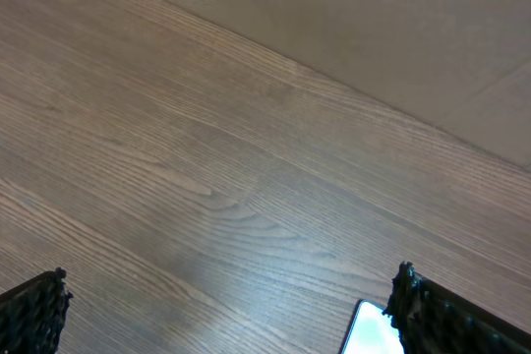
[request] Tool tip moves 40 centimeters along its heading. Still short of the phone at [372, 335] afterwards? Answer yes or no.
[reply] No
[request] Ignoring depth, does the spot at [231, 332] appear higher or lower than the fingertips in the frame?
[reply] Lower
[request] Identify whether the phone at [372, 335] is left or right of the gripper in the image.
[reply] right
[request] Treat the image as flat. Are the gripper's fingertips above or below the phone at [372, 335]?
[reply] Above
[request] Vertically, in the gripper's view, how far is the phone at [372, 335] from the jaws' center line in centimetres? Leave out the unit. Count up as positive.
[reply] -27.7
